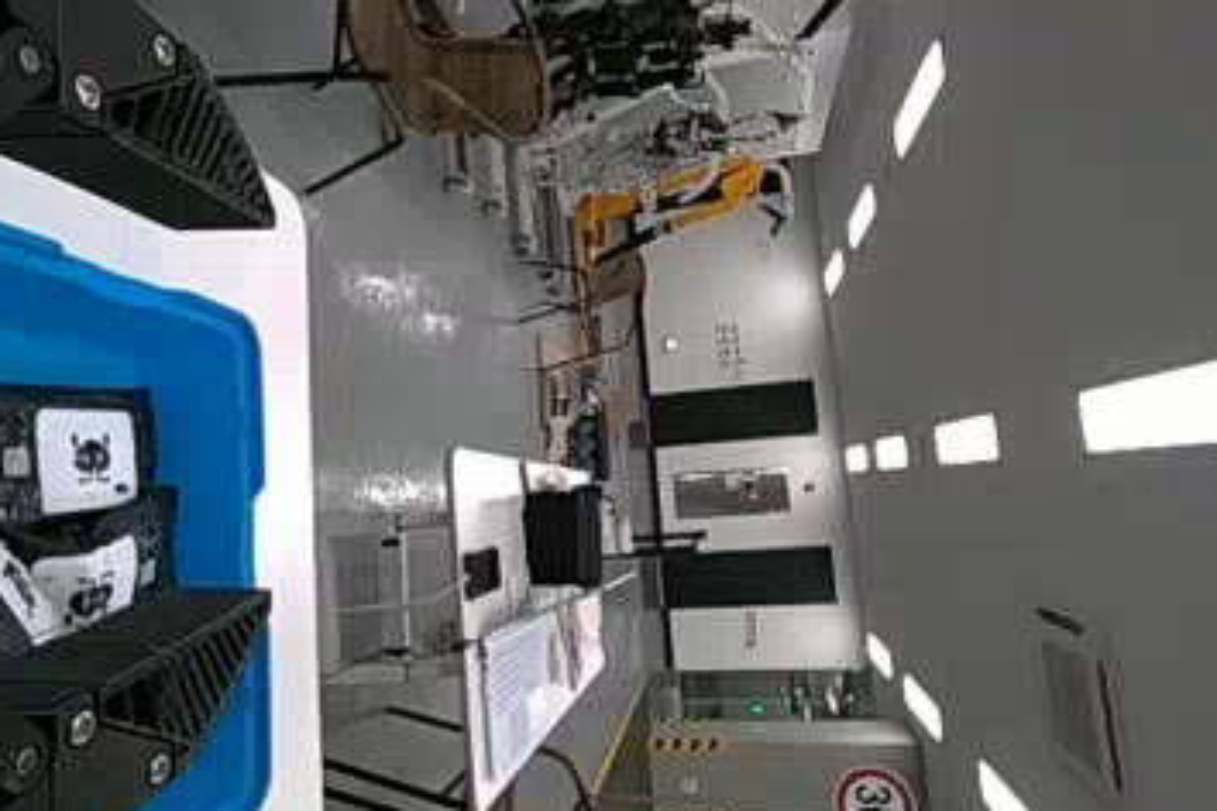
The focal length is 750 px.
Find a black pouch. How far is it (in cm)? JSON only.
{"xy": [42, 455], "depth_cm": 39.0}
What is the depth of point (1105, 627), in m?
3.265
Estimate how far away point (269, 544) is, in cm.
63.3
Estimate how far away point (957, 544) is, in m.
5.107
